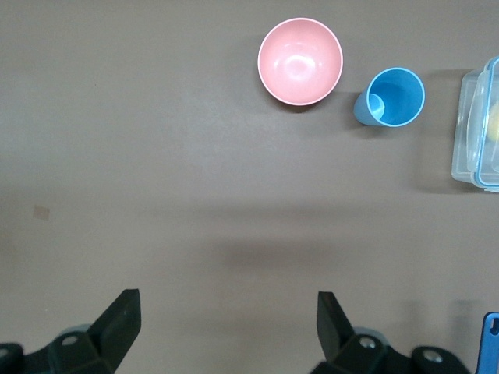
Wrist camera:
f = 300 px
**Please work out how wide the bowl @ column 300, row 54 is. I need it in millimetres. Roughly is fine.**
138 mm

